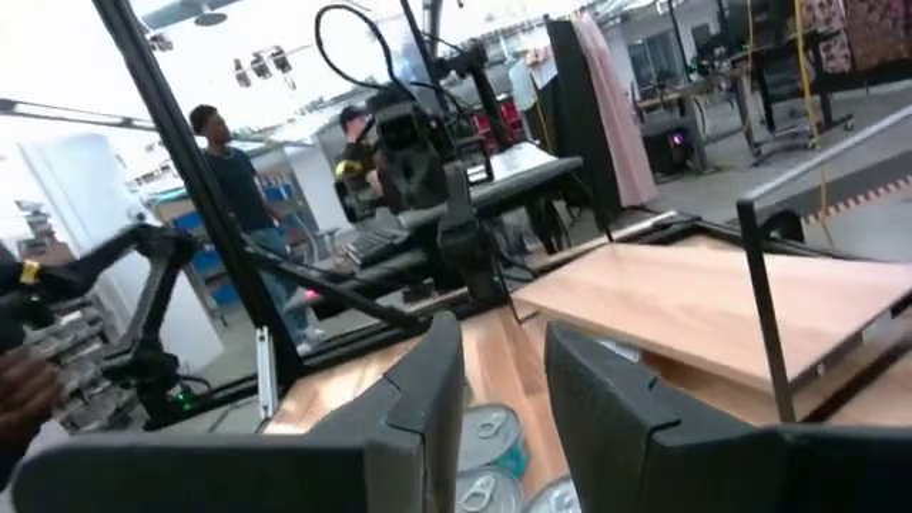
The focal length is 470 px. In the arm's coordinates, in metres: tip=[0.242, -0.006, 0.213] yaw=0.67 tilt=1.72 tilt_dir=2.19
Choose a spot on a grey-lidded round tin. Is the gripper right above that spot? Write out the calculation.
Grey-lidded round tin: pixel (489, 490)
Where the gripper would land: below the image
Offset right in the image ≈ -0.057 m
Offset up in the image ≈ 0.192 m
Image right, in the arm's axes = (cos(yaw), sin(yaw)) = (cos(0.67), sin(0.67)) = (0.784, 0.621)
Image up, in the arm's axes = (-sin(yaw), cos(yaw)) = (-0.621, 0.784)
Move = offset right × image right + offset up × image up = -0.057 × (0.784, 0.621) + 0.192 × (-0.621, 0.784) = (-0.164, 0.115) m
New position = tip + move = (0.242, -0.006) + (-0.164, 0.115) = (0.078, 0.109) m
Distance to move = √((-0.164)² + 0.115²) = 0.200 m
Lined up (within 0.02 m)? 0.200 ≥ 0.02, so no
